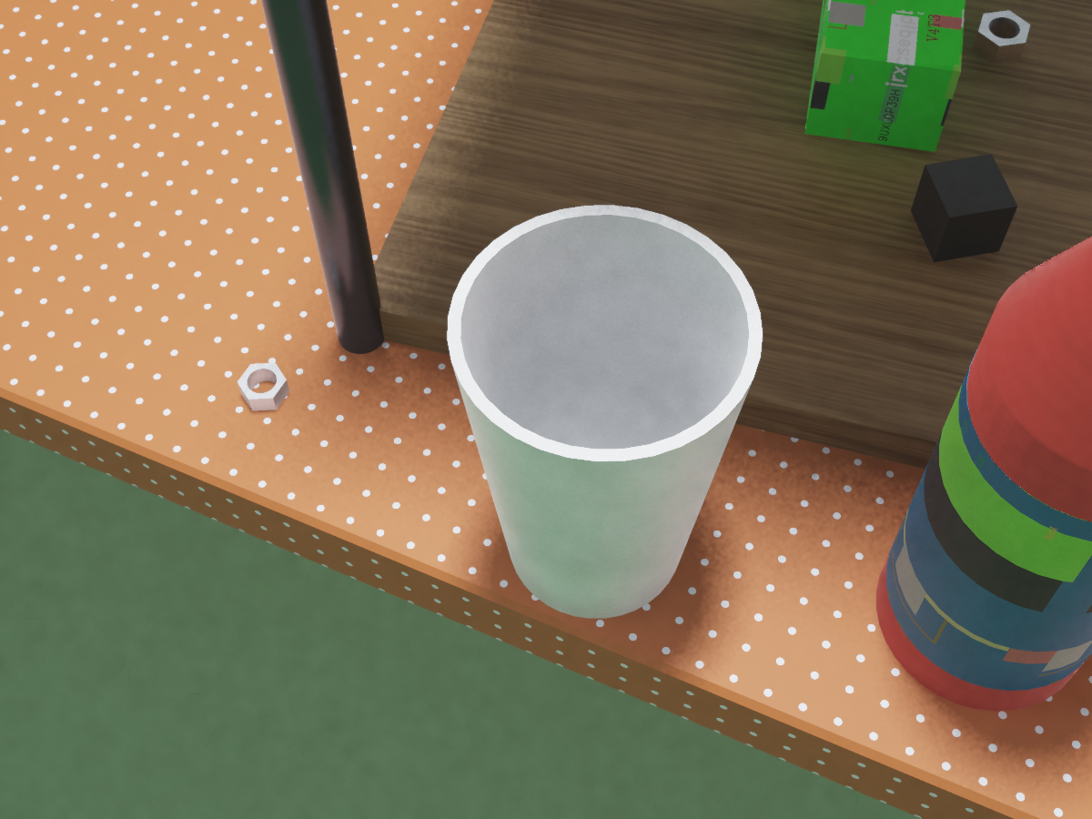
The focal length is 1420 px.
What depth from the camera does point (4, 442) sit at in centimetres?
147.5

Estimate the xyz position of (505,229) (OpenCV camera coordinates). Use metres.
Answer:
(-0.013, -0.057, 0.449)

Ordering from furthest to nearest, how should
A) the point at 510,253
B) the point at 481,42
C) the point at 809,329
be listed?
the point at 481,42, the point at 809,329, the point at 510,253

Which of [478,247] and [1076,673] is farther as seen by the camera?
[478,247]

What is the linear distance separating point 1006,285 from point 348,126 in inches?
8.15

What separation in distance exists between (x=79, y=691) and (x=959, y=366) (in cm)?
110.1

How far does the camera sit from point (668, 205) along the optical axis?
454mm

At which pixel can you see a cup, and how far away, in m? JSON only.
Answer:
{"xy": [601, 376], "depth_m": 0.384}

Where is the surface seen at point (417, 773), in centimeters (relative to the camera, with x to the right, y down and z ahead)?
(-11.6, 32.9, 128.3)

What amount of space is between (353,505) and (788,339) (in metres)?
0.14

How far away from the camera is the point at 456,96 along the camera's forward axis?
18.92 inches

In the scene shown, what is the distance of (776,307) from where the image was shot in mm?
432

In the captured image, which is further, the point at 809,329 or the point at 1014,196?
the point at 1014,196

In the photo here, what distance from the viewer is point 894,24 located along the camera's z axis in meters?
0.45

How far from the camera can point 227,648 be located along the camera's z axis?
53.16 inches

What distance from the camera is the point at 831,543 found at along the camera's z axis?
406mm

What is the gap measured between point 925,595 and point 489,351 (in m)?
0.12

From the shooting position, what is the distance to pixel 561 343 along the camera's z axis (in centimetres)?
37.0
